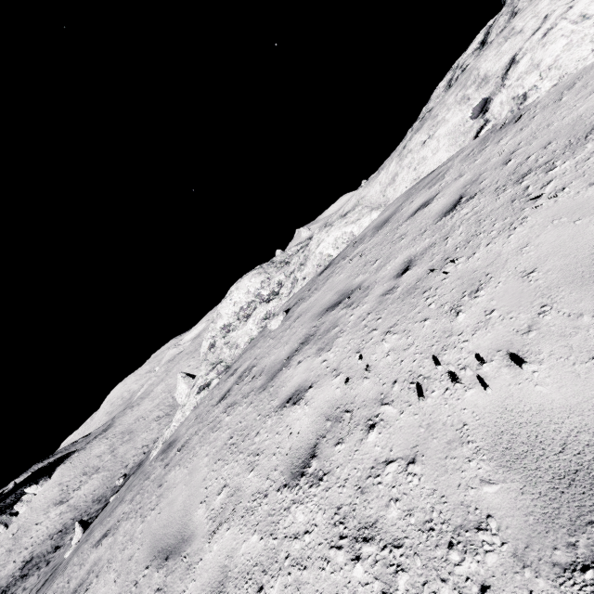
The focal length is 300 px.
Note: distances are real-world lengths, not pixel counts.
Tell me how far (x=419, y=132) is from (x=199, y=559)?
33.3ft

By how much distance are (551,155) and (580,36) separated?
10.2ft

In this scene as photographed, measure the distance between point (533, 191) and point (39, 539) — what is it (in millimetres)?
67859

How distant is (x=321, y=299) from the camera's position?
6.13 meters

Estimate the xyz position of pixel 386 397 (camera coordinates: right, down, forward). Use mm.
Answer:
(829, 932, 2750)

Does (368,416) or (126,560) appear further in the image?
(126,560)

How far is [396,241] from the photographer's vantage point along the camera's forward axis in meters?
5.26

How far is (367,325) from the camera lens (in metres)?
3.90

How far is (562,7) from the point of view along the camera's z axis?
5273 mm

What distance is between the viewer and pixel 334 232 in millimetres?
9008

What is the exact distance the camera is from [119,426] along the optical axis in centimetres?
6575

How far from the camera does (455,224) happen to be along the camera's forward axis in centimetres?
408

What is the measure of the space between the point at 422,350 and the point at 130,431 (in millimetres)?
69788

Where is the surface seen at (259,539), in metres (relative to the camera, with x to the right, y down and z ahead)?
(-0.35, 2.25, 2.75)

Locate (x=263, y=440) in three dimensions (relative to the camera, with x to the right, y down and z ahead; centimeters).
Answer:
(-43, 184, 381)

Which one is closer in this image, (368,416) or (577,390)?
(577,390)

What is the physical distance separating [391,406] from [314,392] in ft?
4.08

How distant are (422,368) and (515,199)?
2355 mm

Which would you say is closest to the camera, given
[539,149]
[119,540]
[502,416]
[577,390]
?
[577,390]

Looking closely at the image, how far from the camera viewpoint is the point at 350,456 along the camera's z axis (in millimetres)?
2613

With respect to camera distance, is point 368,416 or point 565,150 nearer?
point 368,416

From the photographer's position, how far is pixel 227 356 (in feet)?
32.4

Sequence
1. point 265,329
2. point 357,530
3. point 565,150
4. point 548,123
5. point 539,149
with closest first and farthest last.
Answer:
point 357,530, point 565,150, point 539,149, point 548,123, point 265,329
